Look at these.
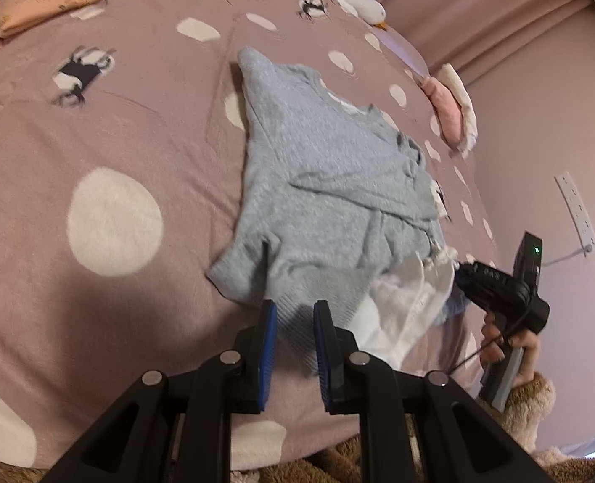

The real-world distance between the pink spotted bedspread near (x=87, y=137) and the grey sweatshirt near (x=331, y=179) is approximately 21.3 cm.
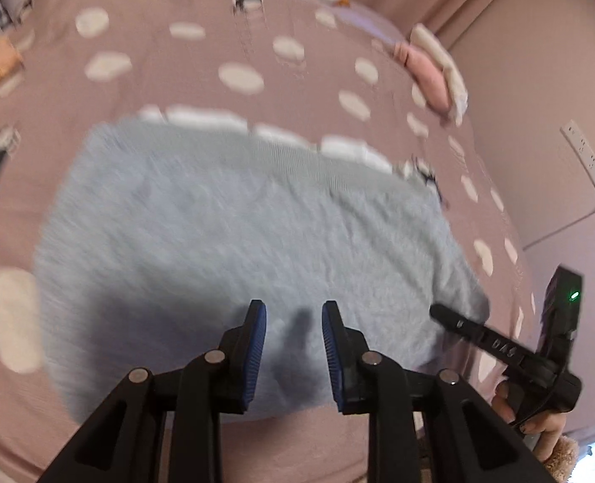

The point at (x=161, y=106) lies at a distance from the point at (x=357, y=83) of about 39.2 cm.
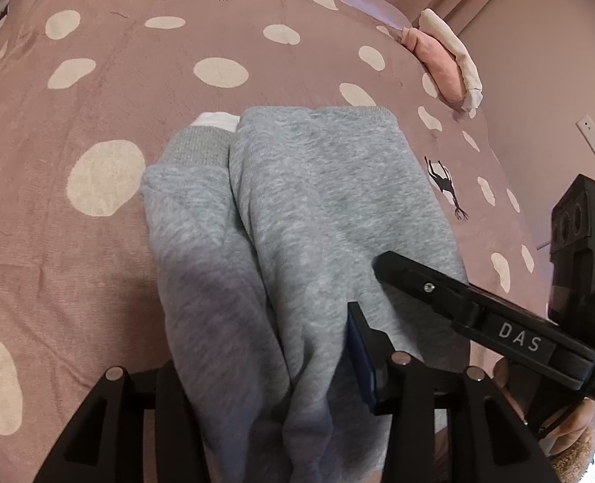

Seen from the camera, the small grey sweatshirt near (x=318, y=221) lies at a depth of 13.0 cm.
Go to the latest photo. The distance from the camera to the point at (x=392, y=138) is 16.4 cm.
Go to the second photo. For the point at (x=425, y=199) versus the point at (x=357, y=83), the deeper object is the point at (x=357, y=83).
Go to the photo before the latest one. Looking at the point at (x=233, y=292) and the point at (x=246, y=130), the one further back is the point at (x=246, y=130).
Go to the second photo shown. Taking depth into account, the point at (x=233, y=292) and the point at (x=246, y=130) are 13.8 cm apart.
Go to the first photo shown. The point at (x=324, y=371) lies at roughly 7.9 cm from the camera.
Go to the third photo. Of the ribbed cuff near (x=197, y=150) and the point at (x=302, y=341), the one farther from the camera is the ribbed cuff near (x=197, y=150).
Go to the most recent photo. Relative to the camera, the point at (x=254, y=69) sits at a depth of 27.1 cm.
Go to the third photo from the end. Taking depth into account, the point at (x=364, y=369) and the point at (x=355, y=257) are 17.0 cm apart.
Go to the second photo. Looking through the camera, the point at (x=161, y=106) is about 21.3 cm away.
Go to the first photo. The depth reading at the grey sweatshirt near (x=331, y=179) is 24.0 cm.
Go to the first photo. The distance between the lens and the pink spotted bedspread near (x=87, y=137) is 13.3 cm.
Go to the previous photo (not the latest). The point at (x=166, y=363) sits 12.4 cm from the camera.
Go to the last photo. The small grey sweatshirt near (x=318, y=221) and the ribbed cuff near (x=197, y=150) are 8.3 cm apart.
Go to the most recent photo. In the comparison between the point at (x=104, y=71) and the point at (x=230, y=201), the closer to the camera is the point at (x=230, y=201).
